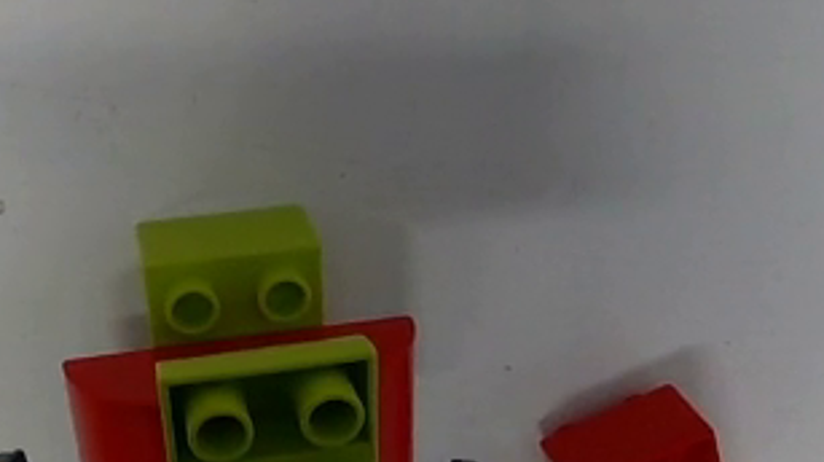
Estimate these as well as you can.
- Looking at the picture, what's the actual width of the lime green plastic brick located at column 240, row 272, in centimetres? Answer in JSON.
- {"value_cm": 3}
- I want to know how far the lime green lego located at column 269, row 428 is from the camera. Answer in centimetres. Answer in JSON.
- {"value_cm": 15}
